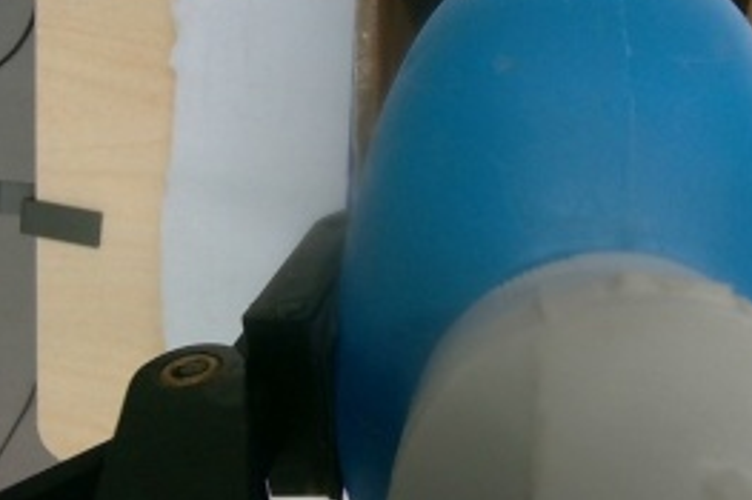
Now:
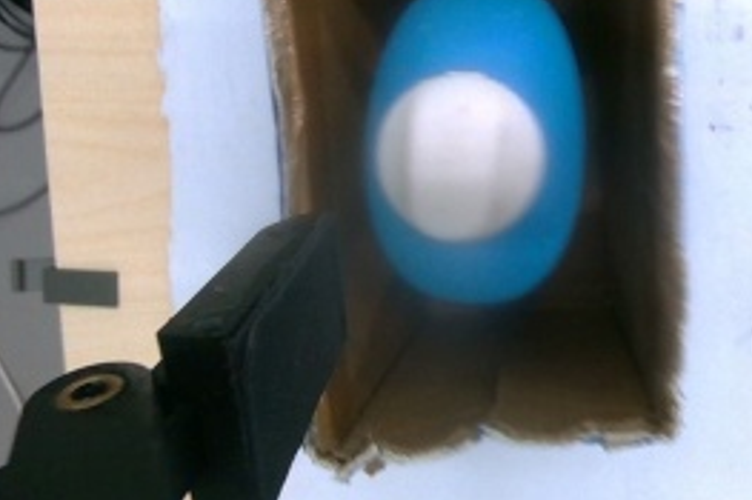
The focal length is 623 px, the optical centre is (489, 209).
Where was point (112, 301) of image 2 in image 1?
[95, 241]
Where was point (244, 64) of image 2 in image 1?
[263, 27]
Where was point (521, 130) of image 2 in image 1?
moved
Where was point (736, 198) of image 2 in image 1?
hidden
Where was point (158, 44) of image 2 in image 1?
out of view
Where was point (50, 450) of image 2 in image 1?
on the gripper
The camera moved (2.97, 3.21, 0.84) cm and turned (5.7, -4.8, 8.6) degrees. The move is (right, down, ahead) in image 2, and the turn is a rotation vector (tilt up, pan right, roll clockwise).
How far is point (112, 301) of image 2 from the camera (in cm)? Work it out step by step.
Same point in image 1: (95, 241)
Lens distortion: small
Corrected for the turn = (95, 241) rotated by (-5.7, 4.8, -8.6) degrees = (173, 354)
Disparity in x = 173 - 112 = 61 px
Pixels from centre = 173 - 489 = -316 px
Depth = (focal length × move right - pixels from centre × move ahead) / disparity = (623 × 2.97 - (-316) × 0.84) / 61 = (1850.31 - (-265.44)) / 61 = 2115.75 / 61 = 34.7 cm
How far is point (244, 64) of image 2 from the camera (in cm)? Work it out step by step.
Same point in image 1: (263, 27)
Lens distortion: small
Corrected for the turn = (263, 27) rotated by (-5.7, 4.8, -8.6) degrees = (306, 126)
Disparity in x = 306 - 244 = 62 px
Pixels from centre = 306 - 489 = -183 px
Depth = (focal length × move right - pixels from centre × move ahead) / disparity = (623 × 2.97 - (-183) × 0.84) / 62 = (1850.31 - (-153.72)) / 62 = 2004.03 / 62 = 32.3 cm
